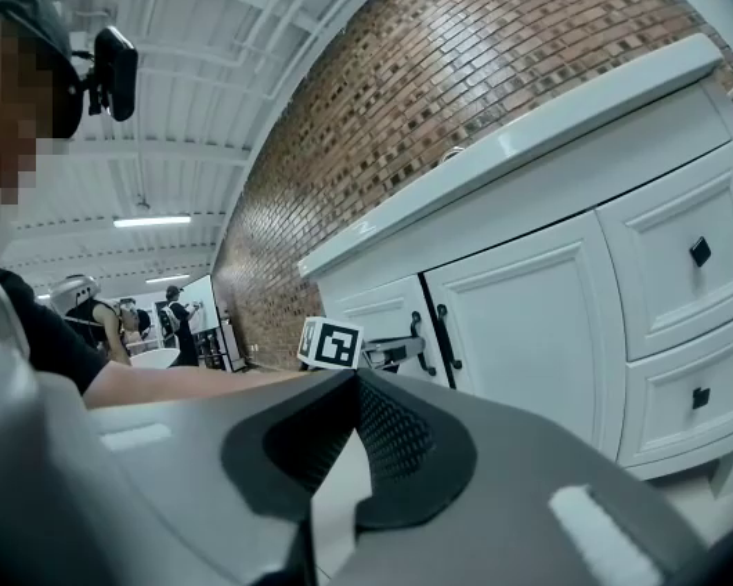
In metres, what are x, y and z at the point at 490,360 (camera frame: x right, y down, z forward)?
(0.211, 0.118, 0.329)

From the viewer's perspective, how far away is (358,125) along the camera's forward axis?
0.952 meters

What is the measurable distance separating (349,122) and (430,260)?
1151 millimetres

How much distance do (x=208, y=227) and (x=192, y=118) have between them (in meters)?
2.367

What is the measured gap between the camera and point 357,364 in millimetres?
280

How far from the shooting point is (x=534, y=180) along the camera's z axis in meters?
0.229

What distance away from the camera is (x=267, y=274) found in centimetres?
218.5

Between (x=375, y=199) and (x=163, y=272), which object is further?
(x=163, y=272)

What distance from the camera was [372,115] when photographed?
0.876 m

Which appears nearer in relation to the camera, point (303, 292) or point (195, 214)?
point (303, 292)

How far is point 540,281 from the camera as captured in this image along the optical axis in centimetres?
25.8

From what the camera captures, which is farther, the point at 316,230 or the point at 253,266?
the point at 253,266

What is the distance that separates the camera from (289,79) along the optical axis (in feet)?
4.083

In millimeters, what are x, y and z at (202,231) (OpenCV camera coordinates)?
(-3278, -1160, 3369)

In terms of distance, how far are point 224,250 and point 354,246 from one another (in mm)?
4110

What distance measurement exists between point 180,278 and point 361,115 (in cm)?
513.9

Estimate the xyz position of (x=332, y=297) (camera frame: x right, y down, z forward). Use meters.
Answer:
(-0.096, 0.015, 0.588)

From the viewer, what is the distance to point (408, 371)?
1.481 feet

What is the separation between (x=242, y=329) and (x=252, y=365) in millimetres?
655

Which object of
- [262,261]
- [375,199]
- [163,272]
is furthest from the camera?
[163,272]

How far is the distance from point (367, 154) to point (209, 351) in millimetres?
3981

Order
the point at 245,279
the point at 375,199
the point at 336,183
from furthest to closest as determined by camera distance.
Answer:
the point at 245,279, the point at 336,183, the point at 375,199

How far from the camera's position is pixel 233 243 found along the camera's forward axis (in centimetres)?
315.4
